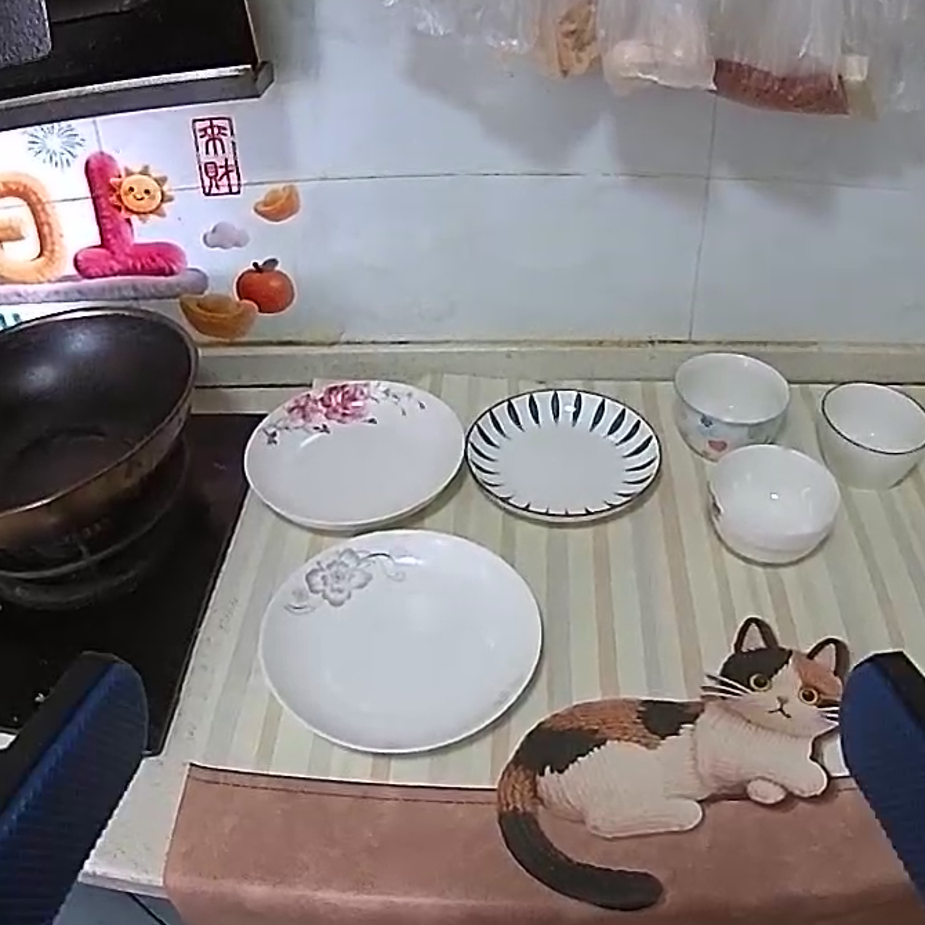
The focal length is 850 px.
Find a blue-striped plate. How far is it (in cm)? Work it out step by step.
Location: (555, 452)
Edges: (467, 455), (660, 455)
Size in pixels = 660 - 467 = 193 px
True size ≈ 18.0 cm
Distance = focal length · true size / size in pixels = 850 · 18.0 / 193 = 79.3 cm
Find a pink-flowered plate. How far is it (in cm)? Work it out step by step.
Location: (348, 452)
Edges: (247, 466), (462, 444)
Size in pixels = √((462 - 247)² + (466 - 444)²) = 216 px
True size ≈ 20.6 cm
Distance = focal length · true size / size in pixels = 850 · 20.6 / 216 = 81.1 cm
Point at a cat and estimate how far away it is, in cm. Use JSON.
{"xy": [609, 764], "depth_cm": 53.4}
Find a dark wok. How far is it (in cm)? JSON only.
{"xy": [26, 439], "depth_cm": 70.7}
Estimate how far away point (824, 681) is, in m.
0.58
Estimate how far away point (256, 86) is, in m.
0.62
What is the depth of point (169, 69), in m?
0.61
